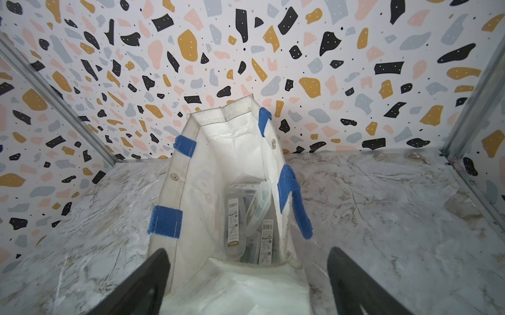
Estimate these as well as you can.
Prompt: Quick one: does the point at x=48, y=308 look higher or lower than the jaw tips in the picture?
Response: lower

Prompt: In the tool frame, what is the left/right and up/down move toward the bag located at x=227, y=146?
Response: left: 0.053 m / down: 0.072 m

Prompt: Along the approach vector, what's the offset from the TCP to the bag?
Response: 0.306 m

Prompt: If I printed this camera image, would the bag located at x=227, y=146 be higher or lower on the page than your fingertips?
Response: higher

